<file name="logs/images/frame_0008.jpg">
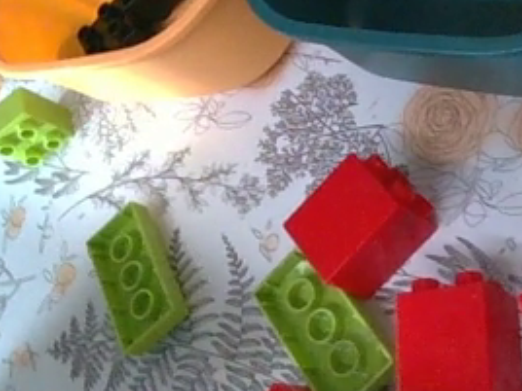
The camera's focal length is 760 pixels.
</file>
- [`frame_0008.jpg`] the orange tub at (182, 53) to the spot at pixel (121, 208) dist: 0.088 meters
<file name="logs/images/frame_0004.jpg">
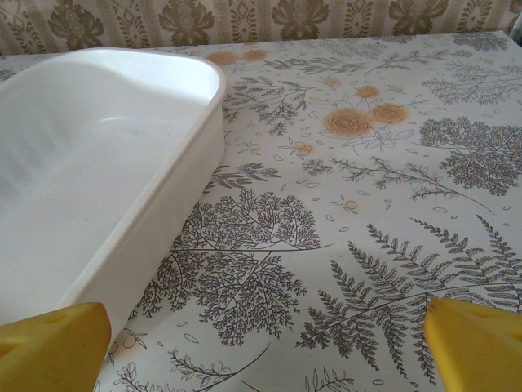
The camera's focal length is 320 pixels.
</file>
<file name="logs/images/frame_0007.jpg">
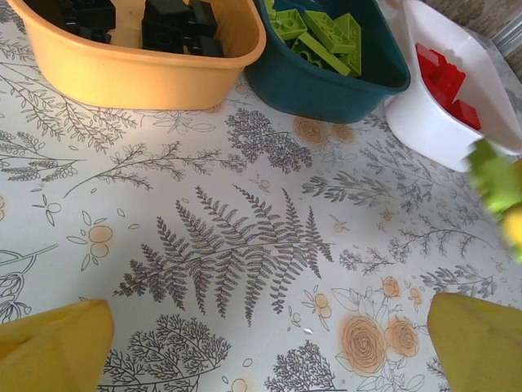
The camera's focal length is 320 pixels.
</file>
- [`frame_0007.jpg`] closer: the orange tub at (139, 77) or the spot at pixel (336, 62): the orange tub at (139, 77)
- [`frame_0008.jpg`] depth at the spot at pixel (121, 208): 0.369 meters
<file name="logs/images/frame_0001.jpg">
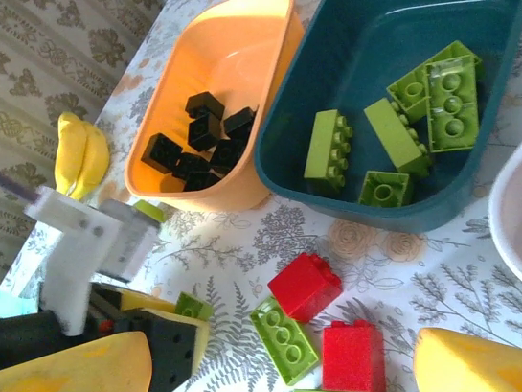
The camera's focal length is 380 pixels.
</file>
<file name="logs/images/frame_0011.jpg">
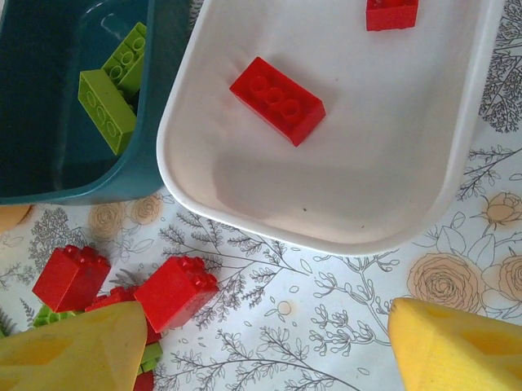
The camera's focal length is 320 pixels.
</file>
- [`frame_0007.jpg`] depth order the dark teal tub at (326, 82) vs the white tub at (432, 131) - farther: the white tub
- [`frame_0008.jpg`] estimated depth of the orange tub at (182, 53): 0.318 meters
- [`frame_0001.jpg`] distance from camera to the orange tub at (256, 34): 0.447 meters
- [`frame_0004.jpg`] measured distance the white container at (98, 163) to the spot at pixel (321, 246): 0.186 meters
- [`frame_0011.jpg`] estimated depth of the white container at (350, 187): 0.211 meters
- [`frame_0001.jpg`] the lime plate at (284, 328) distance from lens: 0.277 meters
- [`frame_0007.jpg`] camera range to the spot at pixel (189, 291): 0.196 meters
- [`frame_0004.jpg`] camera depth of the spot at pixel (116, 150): 0.262 meters
